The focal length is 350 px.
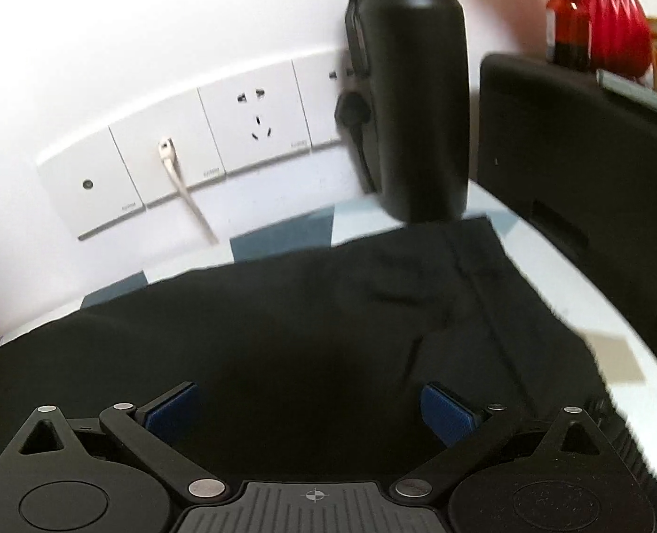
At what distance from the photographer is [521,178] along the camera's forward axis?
0.293 m

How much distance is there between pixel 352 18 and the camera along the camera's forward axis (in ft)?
0.720

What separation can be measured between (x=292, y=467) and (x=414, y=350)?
0.087 meters

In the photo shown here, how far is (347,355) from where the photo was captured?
18.8 centimetres

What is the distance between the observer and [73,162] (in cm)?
24.4

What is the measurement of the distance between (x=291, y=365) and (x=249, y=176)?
19.8 cm

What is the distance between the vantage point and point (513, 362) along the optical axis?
0.163m

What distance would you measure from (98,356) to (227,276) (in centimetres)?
11.9

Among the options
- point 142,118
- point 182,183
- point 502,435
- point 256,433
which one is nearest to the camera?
point 502,435

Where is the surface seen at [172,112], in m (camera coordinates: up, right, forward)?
(0.136, -0.131, 0.259)

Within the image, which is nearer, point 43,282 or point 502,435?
point 502,435

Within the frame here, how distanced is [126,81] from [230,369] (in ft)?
0.822

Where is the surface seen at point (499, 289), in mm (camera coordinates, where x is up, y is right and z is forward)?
(-13, 108, 201)

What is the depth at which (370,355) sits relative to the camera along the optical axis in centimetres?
18.5

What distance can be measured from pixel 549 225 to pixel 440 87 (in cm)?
15.8

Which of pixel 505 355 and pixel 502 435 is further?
pixel 505 355

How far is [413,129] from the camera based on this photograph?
0.254 metres

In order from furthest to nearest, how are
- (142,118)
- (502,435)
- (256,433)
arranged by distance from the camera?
(142,118) → (256,433) → (502,435)

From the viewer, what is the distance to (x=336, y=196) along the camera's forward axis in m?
0.361

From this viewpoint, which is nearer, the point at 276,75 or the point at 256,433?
the point at 256,433

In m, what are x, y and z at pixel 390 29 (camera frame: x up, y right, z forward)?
(0.169, 0.045, 0.202)

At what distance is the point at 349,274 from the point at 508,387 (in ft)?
0.413

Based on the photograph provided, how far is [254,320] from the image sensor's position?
0.213 metres
